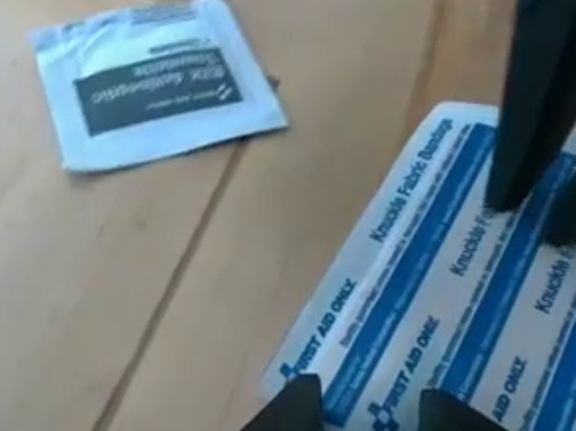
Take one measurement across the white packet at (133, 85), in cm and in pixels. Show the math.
Real size ≈ 5.1 cm
Endpoints: (50, 106), (254, 55)
Apparent size = √((254 − 50)² + (106 − 55)²) = 210 px
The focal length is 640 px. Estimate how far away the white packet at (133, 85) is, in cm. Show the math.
Depth = focal length × real size / apparent size = 640 × 5.1 / 210 = 15.5 cm
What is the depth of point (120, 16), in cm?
16.5
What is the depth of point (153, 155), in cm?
14.1
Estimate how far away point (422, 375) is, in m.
0.116
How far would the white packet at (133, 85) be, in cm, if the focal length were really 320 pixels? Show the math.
Depth = focal length × real size / apparent size = 320 × 5.1 / 210 = 7.8 cm
